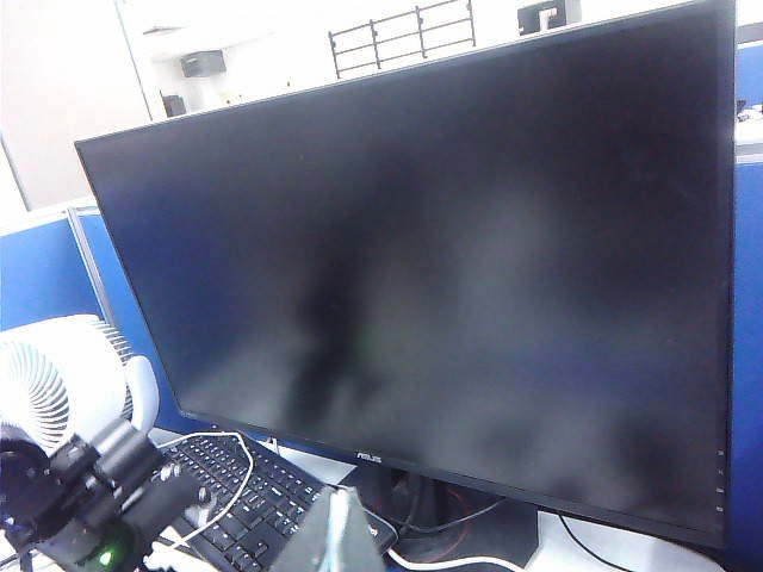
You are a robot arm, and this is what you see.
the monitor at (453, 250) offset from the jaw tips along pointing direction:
25 centimeters.
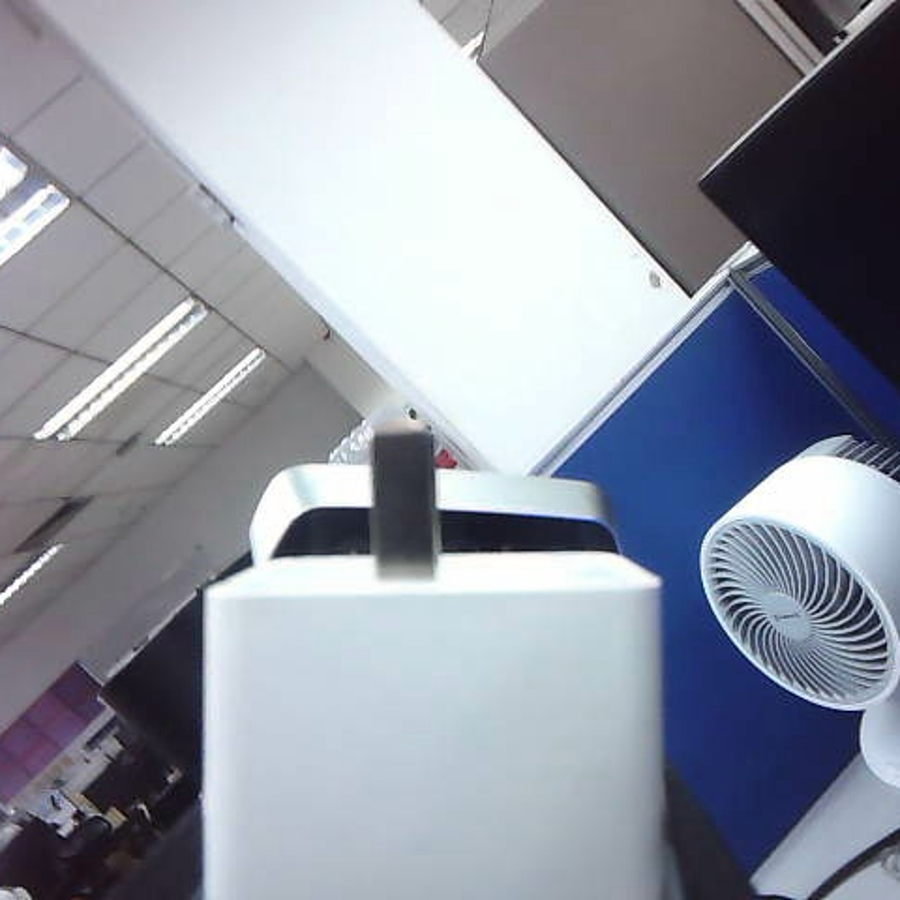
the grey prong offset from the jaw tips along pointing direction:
1 centimeter.
